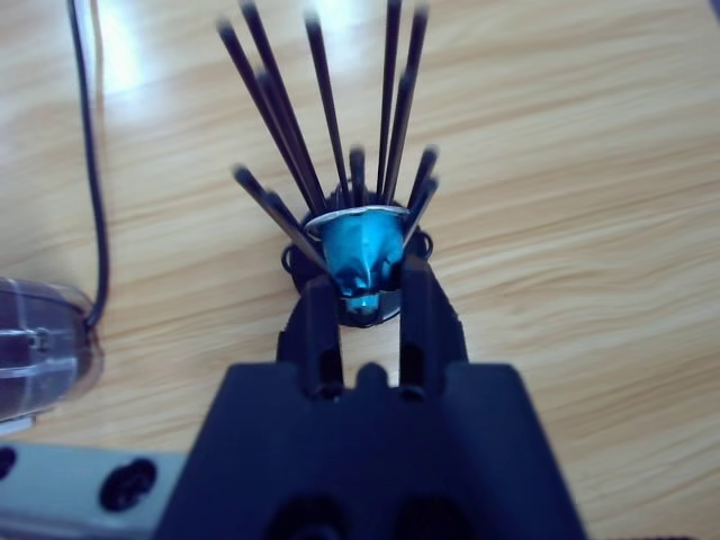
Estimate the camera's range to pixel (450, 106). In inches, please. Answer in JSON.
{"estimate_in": 11.3}
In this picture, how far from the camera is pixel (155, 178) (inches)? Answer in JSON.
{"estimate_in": 11.0}
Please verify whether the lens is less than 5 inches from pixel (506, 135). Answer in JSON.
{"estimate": false}
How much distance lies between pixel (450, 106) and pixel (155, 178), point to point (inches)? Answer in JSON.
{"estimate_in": 10.1}
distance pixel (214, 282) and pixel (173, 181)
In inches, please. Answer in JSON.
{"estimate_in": 3.7}
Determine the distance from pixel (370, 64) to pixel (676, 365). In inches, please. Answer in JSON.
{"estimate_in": 14.1}
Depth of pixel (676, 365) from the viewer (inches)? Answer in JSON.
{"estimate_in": 10.5}
